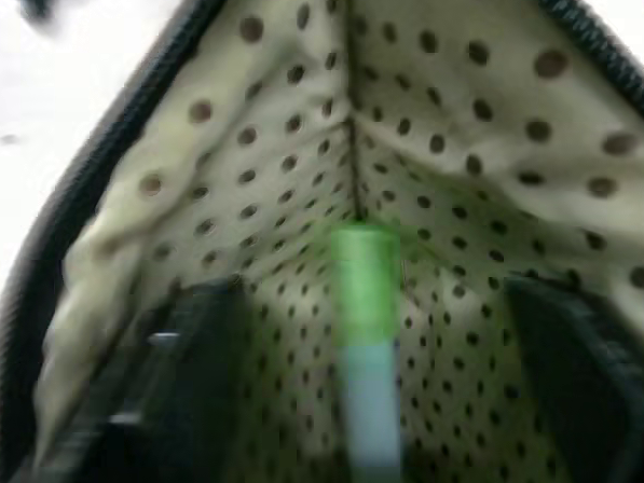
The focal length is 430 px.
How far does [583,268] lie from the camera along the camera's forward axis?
79 mm

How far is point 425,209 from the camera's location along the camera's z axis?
0.360ft

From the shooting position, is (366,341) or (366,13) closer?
(366,13)

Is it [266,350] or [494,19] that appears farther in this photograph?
[266,350]

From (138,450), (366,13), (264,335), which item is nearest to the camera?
(138,450)

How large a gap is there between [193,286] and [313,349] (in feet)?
0.194

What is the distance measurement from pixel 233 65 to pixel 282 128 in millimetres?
22

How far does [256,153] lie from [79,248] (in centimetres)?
3.8

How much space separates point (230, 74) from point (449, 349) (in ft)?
0.314

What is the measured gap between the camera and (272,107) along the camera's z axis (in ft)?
0.276

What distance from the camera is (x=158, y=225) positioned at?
0.241ft

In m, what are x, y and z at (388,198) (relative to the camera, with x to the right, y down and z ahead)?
(0.019, -0.012, 0.120)

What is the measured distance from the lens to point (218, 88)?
0.070 m

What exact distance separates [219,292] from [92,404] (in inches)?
1.27

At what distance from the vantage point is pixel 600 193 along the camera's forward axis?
0.069 meters

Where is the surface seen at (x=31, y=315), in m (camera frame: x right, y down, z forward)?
(-0.043, 0.011, 0.063)

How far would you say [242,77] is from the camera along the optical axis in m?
0.071

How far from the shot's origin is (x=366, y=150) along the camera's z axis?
0.113 m

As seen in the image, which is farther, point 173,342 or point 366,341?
point 366,341

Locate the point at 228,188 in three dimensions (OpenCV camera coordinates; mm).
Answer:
(-19, -11, 87)

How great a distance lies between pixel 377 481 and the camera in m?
0.136

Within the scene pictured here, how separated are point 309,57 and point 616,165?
58 millimetres

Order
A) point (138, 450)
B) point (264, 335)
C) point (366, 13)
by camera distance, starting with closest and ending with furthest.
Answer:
1. point (138, 450)
2. point (366, 13)
3. point (264, 335)
